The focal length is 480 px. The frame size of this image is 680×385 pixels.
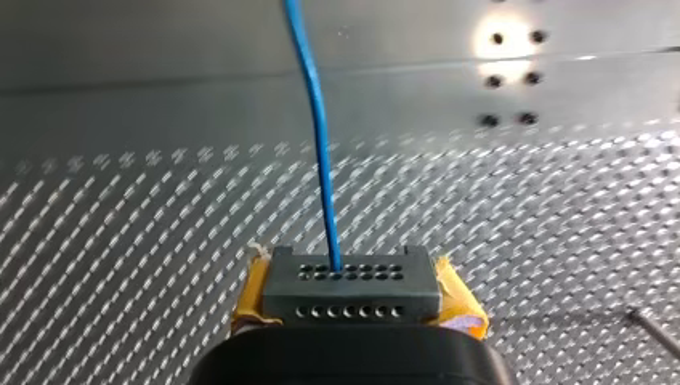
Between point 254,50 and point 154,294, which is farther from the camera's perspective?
point 154,294

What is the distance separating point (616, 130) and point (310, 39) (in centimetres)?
25.7

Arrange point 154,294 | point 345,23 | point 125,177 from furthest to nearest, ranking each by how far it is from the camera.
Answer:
1. point 154,294
2. point 125,177
3. point 345,23

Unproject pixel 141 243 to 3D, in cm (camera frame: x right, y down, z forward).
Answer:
(-16.6, 3.1, 40.3)

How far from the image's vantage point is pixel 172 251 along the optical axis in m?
0.41

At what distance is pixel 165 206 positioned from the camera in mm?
393

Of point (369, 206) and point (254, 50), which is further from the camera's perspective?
point (369, 206)

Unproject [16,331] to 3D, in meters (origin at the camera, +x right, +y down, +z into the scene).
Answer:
(-0.283, 0.109, 0.421)

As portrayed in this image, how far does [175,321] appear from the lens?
428 mm

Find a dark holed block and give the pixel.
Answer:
(350, 291)

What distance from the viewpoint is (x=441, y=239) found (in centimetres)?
41.8

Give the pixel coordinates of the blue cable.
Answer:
(316, 121)

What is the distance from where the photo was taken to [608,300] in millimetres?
450

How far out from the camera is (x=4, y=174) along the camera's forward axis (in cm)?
37.7

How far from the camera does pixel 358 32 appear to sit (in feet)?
1.17

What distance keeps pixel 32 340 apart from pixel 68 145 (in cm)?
18.4

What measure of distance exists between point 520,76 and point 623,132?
10.2cm

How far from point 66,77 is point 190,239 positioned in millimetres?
152

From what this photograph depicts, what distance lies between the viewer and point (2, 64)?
0.35 meters
